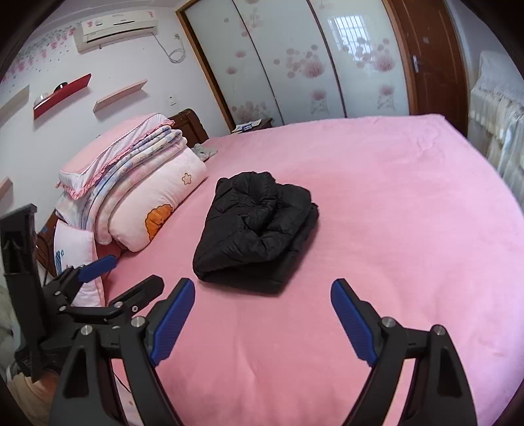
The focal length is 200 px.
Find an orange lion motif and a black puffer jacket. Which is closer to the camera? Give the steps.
Orange lion motif: pixel (159, 215), depth: about 84.1 cm
Black puffer jacket: pixel (259, 222), depth: about 42.0 cm
Comparison: 42.0 < 84.1
Closer: black puffer jacket
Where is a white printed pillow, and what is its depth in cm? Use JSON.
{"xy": [144, 209], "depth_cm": 76.8}
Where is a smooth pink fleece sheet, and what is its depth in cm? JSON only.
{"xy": [422, 228], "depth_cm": 40.2}
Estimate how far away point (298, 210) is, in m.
0.44
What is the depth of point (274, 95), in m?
1.85
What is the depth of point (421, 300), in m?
0.29
